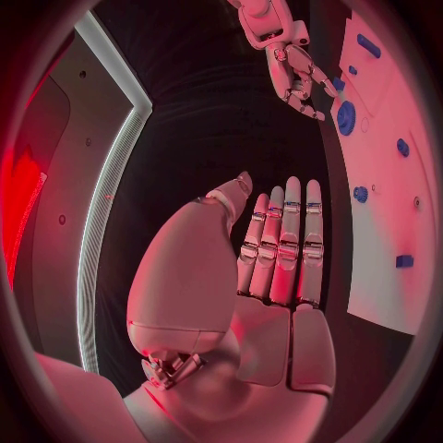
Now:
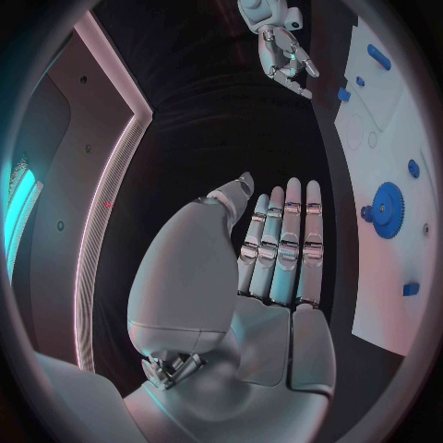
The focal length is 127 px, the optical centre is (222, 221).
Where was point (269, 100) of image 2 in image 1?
[268, 91]
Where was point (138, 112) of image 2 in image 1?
[138, 104]
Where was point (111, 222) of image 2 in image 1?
[112, 215]
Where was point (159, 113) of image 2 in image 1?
[158, 104]
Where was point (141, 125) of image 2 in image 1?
[141, 117]
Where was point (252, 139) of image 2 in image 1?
[251, 130]
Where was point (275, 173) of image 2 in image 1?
[274, 162]
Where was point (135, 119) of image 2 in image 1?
[134, 111]
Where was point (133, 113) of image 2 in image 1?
[132, 106]
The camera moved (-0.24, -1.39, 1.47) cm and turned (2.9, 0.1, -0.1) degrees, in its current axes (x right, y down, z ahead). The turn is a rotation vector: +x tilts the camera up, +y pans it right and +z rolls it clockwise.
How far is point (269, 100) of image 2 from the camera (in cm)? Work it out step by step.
Match in image 1: (268, 91)
Lens distortion: too large to triangulate
Depth: about 73.0 cm
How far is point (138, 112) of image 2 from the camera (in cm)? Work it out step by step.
Match in image 1: (138, 104)
Lens distortion: too large to triangulate
Depth: about 115.7 cm
